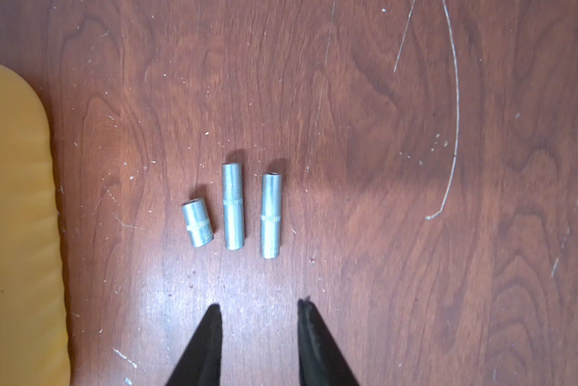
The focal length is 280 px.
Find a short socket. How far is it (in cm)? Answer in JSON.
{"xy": [194, 210], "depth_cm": 16.2}
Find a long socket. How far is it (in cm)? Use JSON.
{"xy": [273, 180], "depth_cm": 15.7}
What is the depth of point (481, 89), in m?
0.152
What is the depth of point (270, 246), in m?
0.162
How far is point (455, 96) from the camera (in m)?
0.154
